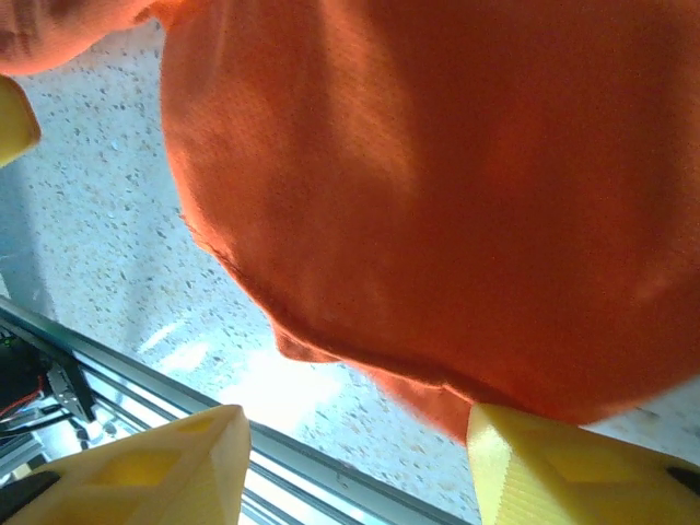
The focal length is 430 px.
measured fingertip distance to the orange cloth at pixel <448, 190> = 0.053 metres.
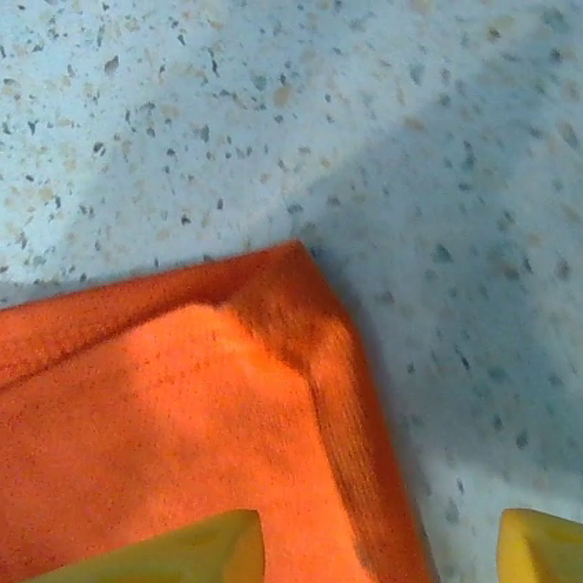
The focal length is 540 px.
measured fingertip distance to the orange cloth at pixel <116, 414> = 0.068 metres.
